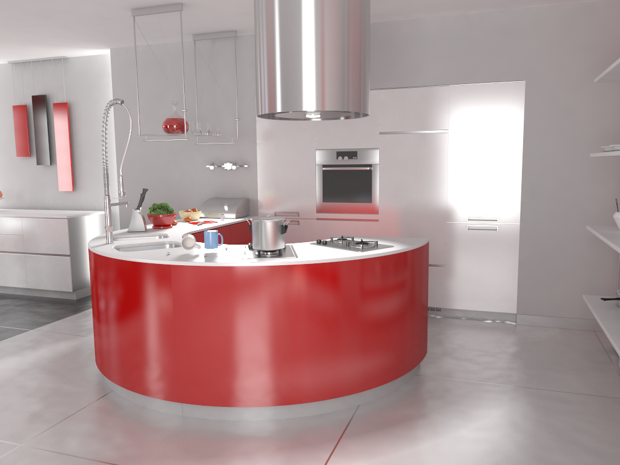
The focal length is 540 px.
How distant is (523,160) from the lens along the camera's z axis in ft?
14.5

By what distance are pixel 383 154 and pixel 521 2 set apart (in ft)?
5.24

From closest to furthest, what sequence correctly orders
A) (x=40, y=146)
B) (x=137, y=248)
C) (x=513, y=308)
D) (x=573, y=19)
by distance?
(x=137, y=248)
(x=573, y=19)
(x=513, y=308)
(x=40, y=146)

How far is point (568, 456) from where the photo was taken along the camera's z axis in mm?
2527

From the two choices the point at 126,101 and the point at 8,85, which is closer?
the point at 126,101

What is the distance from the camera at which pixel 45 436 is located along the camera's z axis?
9.08 ft

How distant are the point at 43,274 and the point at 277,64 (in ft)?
13.5

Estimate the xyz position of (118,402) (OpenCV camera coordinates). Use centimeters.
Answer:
(-112, 100, 316)

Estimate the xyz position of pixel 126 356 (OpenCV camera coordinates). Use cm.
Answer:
(-106, 71, 308)

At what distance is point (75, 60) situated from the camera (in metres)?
6.01

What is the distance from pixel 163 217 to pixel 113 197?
214cm

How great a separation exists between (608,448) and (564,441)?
0.19 m

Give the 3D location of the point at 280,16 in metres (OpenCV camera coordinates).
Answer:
(-0.15, -1.10, 2.74)

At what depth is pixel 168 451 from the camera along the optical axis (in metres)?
2.61

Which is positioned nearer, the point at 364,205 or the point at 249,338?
the point at 249,338

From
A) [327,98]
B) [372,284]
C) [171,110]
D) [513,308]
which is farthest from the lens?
[171,110]

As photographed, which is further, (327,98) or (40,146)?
(40,146)

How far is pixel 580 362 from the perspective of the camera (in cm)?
371

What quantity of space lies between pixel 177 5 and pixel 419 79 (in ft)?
6.77

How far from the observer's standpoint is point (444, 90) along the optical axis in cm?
457

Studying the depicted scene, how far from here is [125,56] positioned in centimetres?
555

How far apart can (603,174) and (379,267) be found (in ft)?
7.81

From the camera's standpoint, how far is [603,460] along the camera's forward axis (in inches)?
98.1
